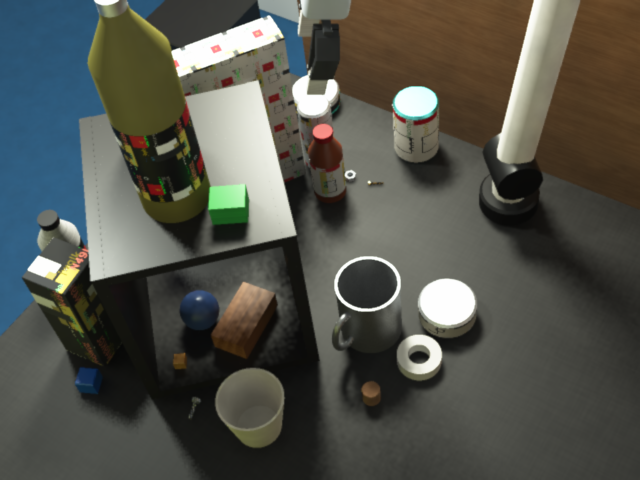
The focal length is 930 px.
In this image, the depth of the point at (226, 89) is roughly 1.3 m.
The segment joining the block at (229, 204) and the point at (433, 296) has a length of 0.4 m.
Looking through the camera, the bottle at (148, 113) is about 1.0 m away.
